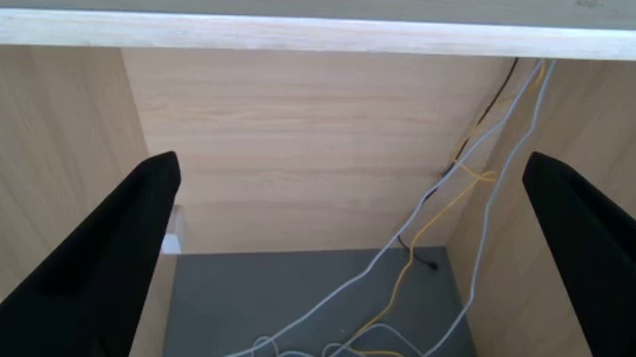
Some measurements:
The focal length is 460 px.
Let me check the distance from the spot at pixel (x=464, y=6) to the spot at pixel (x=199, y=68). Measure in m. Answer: 0.620 m
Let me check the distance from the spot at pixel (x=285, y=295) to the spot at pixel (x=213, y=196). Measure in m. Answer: 0.302 m
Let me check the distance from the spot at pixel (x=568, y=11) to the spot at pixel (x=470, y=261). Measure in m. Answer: 0.931 m
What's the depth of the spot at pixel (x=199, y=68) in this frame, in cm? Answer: 78.6 cm
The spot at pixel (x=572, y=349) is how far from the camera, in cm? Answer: 76.2 cm
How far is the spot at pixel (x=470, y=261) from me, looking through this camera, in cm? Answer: 109.9 cm
